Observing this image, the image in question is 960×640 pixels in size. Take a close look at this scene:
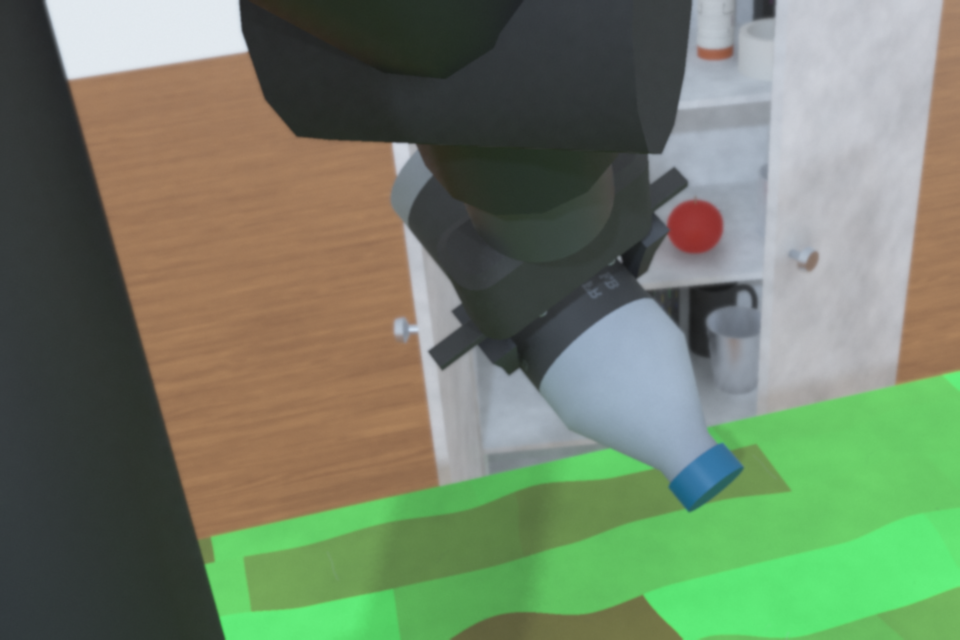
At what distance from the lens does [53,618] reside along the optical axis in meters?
0.136

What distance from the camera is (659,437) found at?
18.39 inches

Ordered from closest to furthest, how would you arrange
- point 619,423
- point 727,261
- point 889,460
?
1. point 619,423
2. point 889,460
3. point 727,261

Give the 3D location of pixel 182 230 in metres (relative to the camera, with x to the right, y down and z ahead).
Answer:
(-0.753, -0.227, 2.857)

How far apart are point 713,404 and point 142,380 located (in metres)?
1.519

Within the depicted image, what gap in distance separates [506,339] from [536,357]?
38 millimetres

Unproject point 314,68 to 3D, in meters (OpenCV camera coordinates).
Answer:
(-0.038, -0.058, 0.258)

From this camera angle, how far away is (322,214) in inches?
112.80

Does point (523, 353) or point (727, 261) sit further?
point (727, 261)

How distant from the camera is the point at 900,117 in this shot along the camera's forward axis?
129.2 cm

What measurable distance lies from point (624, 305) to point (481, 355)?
4.286 feet

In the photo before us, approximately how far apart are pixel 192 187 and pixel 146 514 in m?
3.057

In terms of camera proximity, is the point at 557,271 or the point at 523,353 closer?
the point at 557,271

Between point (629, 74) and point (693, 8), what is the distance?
54.49 inches

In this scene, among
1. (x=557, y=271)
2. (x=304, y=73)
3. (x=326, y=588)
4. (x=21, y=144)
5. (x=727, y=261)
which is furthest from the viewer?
(x=727, y=261)

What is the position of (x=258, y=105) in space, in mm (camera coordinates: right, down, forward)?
(-708, -685, 3605)

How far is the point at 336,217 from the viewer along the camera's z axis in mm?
2843

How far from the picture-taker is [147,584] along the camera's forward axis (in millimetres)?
149

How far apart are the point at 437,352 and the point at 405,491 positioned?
58.48 inches

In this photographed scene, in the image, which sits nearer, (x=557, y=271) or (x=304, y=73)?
(x=304, y=73)

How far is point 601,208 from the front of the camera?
1.206ft

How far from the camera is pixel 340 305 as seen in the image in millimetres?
2459

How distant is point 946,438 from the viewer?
1.895 ft
